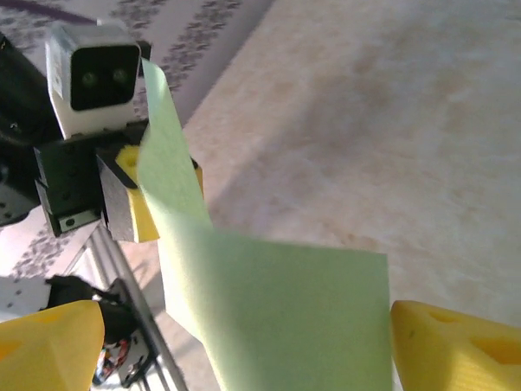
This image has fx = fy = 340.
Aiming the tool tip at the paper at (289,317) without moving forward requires 1 cm to the right and 0 cm up.
